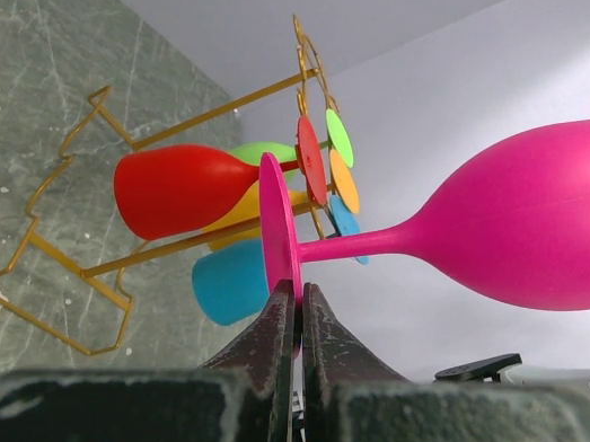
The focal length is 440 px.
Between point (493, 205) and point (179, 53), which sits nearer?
point (493, 205)

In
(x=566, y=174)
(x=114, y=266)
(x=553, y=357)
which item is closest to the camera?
(x=566, y=174)

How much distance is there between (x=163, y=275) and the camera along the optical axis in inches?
27.01

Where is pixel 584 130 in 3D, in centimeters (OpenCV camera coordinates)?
(11.0, -3.5, 16.5)

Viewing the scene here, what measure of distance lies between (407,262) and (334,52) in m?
0.517

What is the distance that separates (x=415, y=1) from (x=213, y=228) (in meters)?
0.729

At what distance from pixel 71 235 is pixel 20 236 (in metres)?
0.068

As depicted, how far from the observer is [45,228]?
52.2cm

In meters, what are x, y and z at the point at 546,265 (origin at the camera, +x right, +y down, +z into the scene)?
(0.090, 0.016, 0.155)

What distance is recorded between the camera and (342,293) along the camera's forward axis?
96.0cm

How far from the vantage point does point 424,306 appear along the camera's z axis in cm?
88.4

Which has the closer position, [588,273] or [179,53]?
[588,273]

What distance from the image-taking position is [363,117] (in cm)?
104.4

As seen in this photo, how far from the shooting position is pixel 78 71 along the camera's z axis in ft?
2.163

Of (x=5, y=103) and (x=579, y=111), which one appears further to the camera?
(x=579, y=111)

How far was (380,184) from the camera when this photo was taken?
0.985 metres

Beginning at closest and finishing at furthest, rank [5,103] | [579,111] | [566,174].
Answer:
1. [566,174]
2. [5,103]
3. [579,111]

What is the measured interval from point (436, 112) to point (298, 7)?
36.7cm

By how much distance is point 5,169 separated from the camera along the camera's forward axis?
1.636 feet

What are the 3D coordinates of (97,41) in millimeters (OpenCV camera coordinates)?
(-318, -290, 721)

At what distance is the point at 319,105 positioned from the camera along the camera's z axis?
3.619ft

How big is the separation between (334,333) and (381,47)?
3.480 feet

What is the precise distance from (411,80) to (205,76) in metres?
0.479
